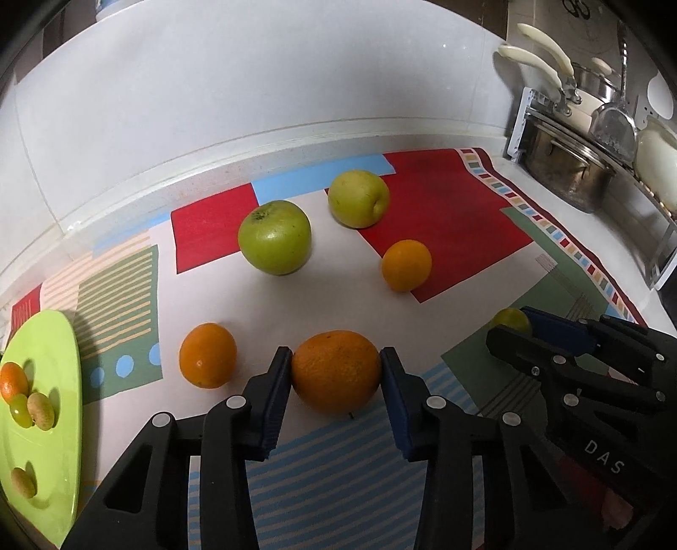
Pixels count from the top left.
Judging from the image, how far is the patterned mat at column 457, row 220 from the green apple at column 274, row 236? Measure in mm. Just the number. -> 176
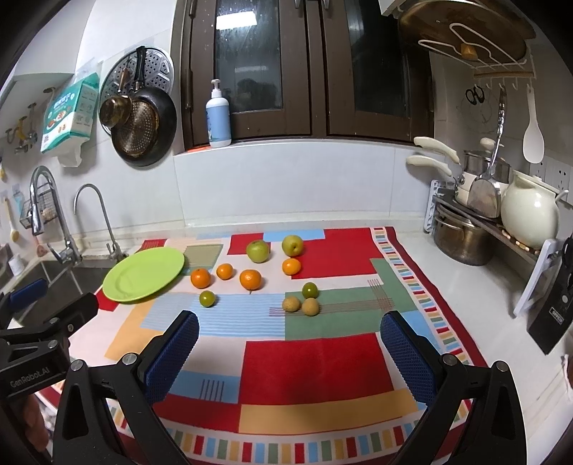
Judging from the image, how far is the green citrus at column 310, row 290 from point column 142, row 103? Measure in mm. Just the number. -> 589
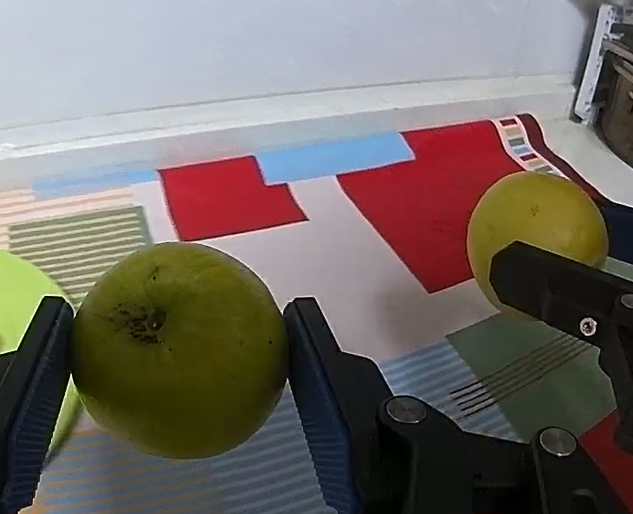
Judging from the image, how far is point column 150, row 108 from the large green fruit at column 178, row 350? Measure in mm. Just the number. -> 362
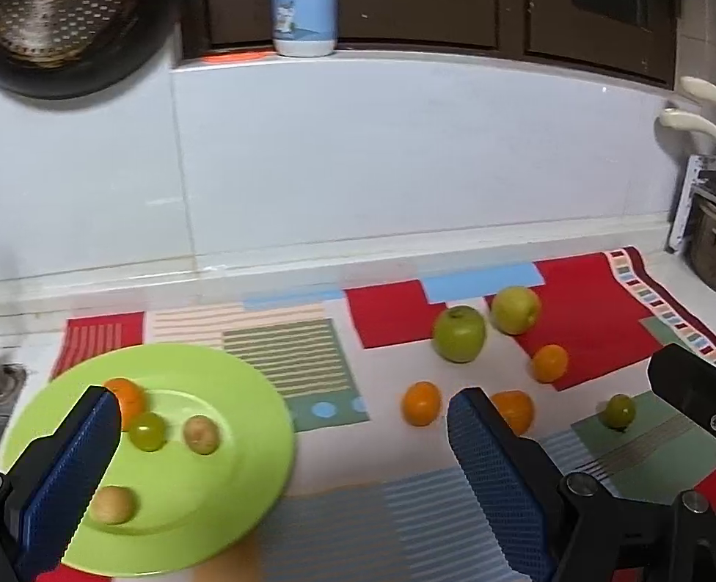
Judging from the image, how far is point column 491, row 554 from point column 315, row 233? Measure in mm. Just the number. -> 339
